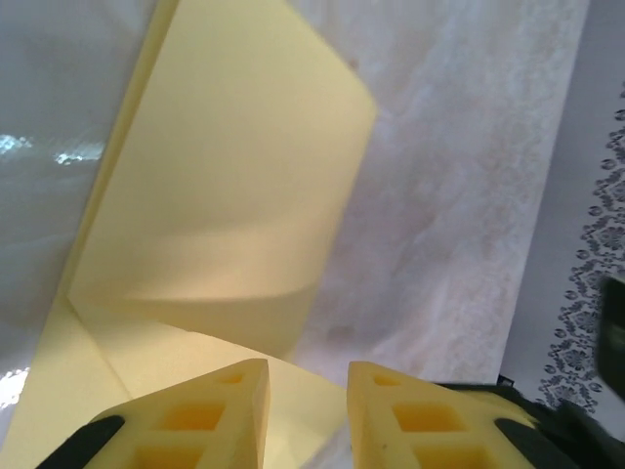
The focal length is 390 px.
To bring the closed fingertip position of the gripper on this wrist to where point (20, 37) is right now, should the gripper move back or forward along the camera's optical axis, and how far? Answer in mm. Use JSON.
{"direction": "back", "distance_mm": 18}

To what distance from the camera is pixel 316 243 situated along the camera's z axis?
16.1cm

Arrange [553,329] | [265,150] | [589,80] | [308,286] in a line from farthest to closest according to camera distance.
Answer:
[553,329]
[589,80]
[308,286]
[265,150]

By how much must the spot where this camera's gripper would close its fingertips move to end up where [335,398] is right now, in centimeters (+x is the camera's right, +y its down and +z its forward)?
(1.5, 5.1, 11.0)

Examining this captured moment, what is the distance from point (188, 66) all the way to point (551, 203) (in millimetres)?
555

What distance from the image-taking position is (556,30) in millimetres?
330

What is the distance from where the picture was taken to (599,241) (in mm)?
496

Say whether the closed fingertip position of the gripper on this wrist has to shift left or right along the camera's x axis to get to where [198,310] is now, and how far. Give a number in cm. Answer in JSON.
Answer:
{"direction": "left", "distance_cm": 3.6}

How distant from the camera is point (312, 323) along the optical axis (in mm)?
173

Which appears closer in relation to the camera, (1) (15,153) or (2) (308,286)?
(1) (15,153)

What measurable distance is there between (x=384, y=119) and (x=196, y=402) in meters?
0.145

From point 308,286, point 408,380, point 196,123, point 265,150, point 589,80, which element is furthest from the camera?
point 589,80

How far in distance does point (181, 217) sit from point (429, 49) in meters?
0.150

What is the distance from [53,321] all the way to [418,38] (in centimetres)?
18.3

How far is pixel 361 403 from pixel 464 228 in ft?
0.767

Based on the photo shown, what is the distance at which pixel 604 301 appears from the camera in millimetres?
123

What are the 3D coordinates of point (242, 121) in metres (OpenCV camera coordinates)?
(-0.020, -0.036, 0.119)

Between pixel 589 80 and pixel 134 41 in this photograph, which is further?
pixel 589 80

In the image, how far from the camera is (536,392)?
58.0 cm

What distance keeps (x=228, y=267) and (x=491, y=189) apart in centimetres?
25.2

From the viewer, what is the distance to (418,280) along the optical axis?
245 mm

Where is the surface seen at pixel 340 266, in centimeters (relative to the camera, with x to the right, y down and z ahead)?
(1.6, 1.3, 17.7)

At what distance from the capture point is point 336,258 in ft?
0.570

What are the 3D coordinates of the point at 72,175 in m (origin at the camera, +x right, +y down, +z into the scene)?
(-0.054, -0.015, 0.089)

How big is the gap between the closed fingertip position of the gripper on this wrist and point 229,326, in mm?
51

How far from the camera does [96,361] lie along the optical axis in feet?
0.341

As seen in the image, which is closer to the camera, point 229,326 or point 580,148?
point 229,326
